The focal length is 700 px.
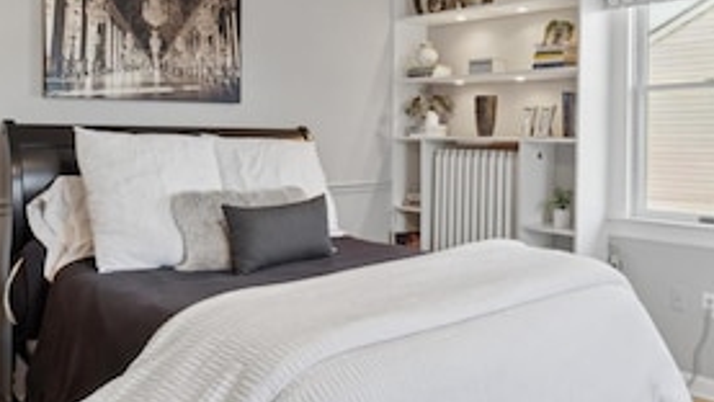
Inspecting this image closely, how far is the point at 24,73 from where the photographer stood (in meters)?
3.26

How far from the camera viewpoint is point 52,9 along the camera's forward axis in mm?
3258

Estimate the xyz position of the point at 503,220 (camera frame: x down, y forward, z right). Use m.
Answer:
(0.10, 3.81, 0.83)

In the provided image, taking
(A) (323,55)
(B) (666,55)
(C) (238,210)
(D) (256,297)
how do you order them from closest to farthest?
(D) (256,297)
(C) (238,210)
(B) (666,55)
(A) (323,55)

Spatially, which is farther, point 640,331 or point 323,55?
point 323,55

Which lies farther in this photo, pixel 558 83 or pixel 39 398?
pixel 558 83

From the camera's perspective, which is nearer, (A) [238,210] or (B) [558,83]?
(A) [238,210]

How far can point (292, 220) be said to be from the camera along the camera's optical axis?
2.82 metres

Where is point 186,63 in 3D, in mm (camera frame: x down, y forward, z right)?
(-714, 3642, -841)

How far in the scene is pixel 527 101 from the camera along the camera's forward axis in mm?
3935

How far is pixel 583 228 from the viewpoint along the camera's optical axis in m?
3.46

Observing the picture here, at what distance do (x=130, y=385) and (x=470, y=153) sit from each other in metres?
2.57

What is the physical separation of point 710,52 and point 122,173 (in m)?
2.70

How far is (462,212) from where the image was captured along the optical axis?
13.3 ft

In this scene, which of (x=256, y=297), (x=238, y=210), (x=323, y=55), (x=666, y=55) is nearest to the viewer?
(x=256, y=297)

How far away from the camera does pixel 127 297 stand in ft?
7.71

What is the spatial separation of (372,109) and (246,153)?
133cm

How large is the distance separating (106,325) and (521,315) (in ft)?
4.24

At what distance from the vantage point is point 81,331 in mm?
2505

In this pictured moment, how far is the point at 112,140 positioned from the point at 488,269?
1656 millimetres

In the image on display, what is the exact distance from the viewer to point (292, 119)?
407cm

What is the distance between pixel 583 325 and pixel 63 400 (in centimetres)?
175

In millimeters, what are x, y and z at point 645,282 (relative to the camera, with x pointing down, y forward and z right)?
(405, 3394, 1463)
